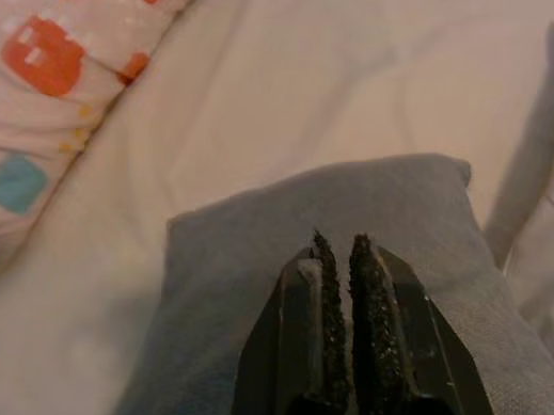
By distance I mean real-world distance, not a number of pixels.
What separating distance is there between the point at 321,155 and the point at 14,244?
30.5cm

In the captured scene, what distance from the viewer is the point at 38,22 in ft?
1.32

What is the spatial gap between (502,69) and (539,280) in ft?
1.05

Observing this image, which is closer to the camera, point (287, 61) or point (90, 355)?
point (90, 355)

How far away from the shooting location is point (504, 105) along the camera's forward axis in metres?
0.49

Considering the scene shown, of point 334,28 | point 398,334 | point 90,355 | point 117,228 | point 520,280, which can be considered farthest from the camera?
point 334,28

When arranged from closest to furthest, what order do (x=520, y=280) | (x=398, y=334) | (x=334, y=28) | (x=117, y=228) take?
(x=398, y=334) → (x=520, y=280) → (x=117, y=228) → (x=334, y=28)

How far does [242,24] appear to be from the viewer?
0.55 metres

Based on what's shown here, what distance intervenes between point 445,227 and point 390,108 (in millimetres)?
259

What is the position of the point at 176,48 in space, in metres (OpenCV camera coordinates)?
(-0.124, -0.195, 0.534)

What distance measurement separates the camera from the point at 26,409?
0.35 metres

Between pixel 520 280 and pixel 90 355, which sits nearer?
pixel 520 280

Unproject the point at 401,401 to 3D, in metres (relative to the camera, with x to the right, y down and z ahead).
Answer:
(0.019, 0.030, 0.066)

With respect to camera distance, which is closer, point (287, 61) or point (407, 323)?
point (407, 323)

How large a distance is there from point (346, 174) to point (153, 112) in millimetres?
267

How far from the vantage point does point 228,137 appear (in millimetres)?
468

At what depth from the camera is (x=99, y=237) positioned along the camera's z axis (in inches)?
16.38

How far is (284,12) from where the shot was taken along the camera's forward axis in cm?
56.6

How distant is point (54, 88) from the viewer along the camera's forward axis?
40.7 centimetres

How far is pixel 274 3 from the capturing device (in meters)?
0.57

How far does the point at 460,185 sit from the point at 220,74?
1.030ft

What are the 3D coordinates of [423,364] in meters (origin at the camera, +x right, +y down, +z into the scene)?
(0.024, 0.026, 0.069)

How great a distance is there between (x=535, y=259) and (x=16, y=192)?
0.44 metres
